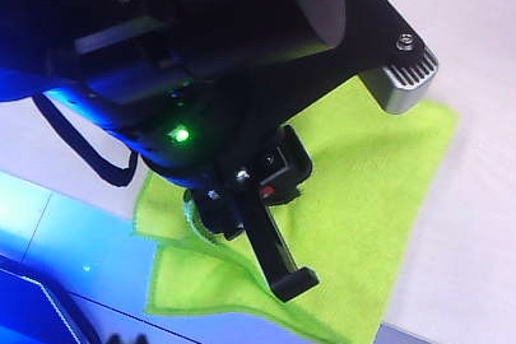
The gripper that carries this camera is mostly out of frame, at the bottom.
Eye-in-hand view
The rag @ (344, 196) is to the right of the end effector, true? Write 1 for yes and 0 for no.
1
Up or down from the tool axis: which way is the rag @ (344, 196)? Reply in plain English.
To aim directly at the rag @ (344, 196), the end effector must shift, in its own frame, down.
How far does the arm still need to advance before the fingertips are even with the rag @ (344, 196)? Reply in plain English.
The remaining forward travel before the fingers are even with the rag @ (344, 196) is 20.7 cm.
